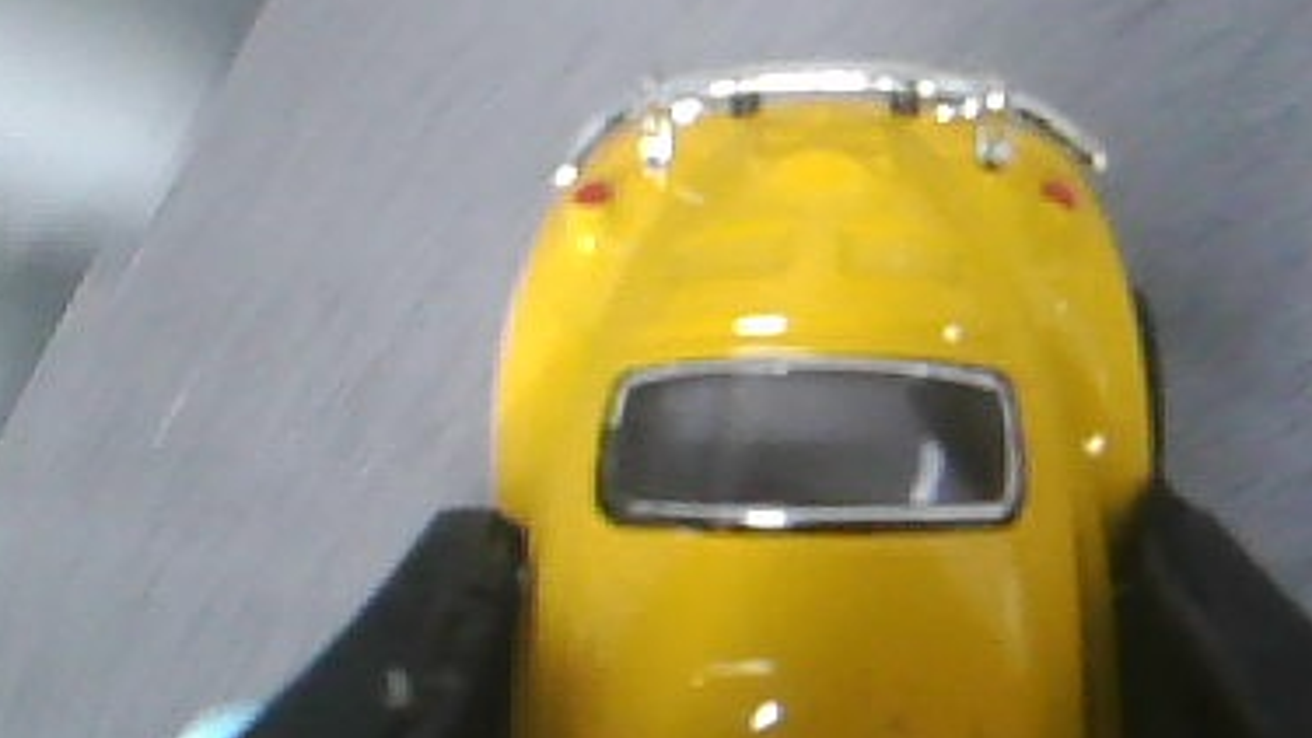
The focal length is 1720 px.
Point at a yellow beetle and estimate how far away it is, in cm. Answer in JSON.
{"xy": [827, 389], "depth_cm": 10.7}
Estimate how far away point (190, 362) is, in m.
0.402
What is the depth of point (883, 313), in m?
0.110
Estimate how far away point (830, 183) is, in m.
0.119
